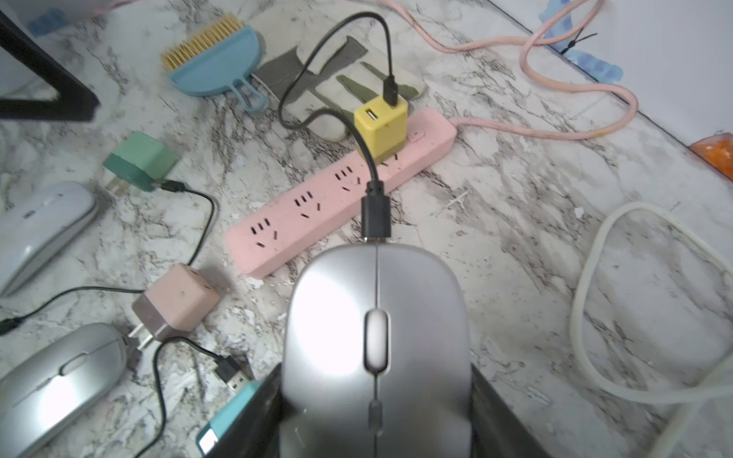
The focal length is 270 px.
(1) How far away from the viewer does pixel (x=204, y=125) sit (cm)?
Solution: 30.7
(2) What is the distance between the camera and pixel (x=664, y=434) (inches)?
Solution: 7.4
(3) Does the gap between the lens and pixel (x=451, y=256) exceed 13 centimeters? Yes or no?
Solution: yes
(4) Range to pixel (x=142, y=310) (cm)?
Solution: 20.5
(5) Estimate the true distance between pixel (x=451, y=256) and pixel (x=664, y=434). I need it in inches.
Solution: 7.2
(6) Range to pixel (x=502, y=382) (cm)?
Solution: 20.3
